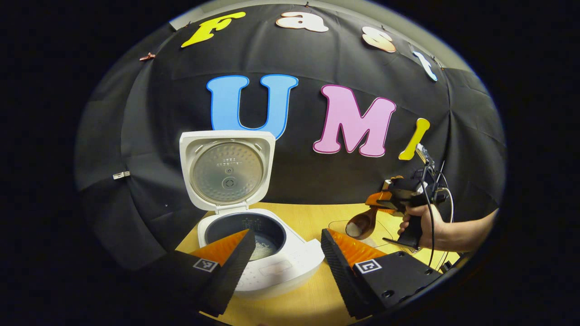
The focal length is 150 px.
nearest pick (point x=250, y=198, point x=346, y=262) ... Point x=346, y=262
nearest pick (point x=343, y=192, point x=318, y=71) ... Point x=318, y=71
nearest pick (point x=274, y=63, point x=352, y=260) ... Point x=352, y=260
